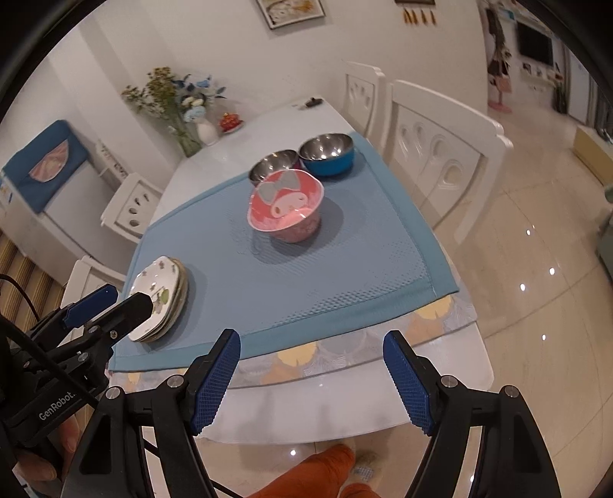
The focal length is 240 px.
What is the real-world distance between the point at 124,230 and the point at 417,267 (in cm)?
92.2

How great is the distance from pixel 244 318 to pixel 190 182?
667mm

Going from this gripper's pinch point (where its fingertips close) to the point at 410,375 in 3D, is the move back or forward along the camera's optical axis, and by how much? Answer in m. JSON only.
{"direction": "back", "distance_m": 0.048}

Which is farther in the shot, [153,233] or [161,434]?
[153,233]

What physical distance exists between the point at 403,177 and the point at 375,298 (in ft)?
1.182

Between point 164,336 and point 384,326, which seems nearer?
point 384,326

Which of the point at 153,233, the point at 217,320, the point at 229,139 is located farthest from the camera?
the point at 229,139

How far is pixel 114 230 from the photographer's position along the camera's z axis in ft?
2.048

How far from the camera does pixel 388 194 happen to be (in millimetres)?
388

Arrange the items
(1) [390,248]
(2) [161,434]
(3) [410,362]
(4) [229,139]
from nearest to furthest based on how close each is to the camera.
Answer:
(2) [161,434], (3) [410,362], (1) [390,248], (4) [229,139]

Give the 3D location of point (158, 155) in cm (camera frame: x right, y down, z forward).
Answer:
(-70.2, -54.2, 84.1)

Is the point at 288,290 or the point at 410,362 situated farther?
the point at 288,290

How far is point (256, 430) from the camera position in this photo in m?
0.264

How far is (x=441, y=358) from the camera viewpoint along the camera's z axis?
24.3 cm

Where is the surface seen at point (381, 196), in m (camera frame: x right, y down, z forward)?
(0.130, -0.133, 0.393)

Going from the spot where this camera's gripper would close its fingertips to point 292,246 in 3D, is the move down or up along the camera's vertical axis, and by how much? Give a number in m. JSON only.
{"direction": "up", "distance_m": 0.079}

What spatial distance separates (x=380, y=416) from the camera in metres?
0.232

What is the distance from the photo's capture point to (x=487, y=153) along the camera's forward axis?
0.246 meters

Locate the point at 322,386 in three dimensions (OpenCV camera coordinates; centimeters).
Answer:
(1.8, 14.6, 27.3)

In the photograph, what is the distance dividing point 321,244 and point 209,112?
0.995 meters

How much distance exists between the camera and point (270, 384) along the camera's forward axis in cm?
29.3

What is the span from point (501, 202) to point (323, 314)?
1548 mm

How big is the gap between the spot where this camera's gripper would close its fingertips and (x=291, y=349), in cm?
19.2

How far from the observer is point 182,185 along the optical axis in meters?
0.775

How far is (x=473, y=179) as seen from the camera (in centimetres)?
30.5

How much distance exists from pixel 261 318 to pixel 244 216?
252 mm

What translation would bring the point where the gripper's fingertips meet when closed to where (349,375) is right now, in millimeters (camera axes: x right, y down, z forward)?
(50, 94, 141)
